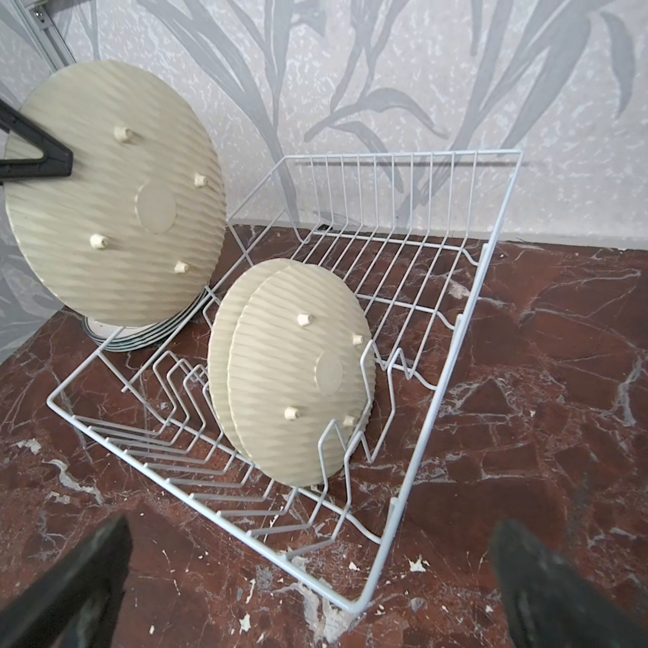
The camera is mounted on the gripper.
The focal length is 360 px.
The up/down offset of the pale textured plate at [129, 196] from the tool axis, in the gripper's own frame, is 0.05 m up.
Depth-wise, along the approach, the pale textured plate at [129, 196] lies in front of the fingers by 0.21 m.
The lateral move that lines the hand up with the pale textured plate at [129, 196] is 0.13 m left.
